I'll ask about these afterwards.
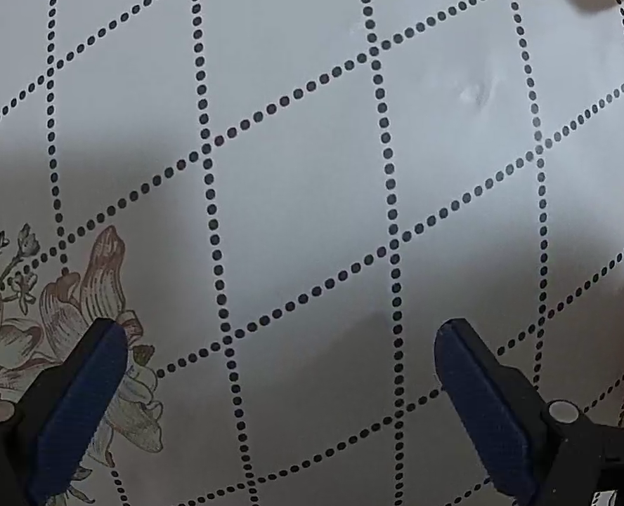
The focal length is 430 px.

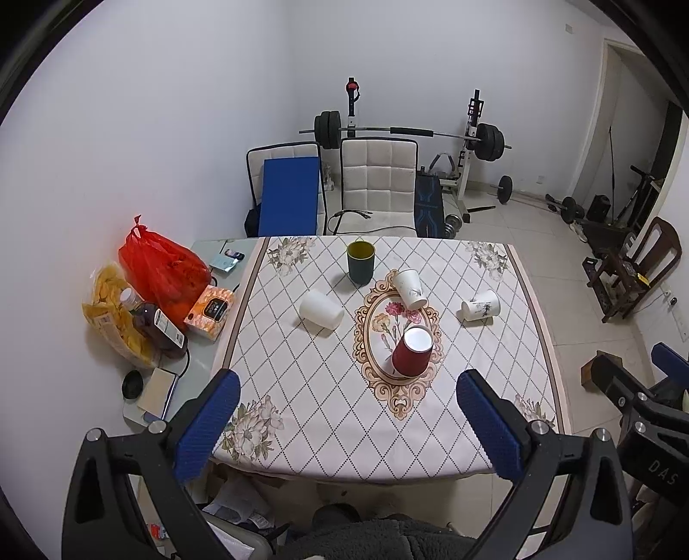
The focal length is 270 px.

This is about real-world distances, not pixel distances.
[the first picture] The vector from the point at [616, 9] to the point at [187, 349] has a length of 25 cm.
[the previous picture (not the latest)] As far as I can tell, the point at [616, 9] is 14 cm from the camera.
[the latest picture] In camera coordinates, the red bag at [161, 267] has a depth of 59 cm.
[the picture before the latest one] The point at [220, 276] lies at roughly 16 cm from the camera.
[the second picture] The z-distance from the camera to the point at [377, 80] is 169 cm.
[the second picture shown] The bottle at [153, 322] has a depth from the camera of 50 cm.
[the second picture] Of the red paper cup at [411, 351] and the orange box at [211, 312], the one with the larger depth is the orange box.
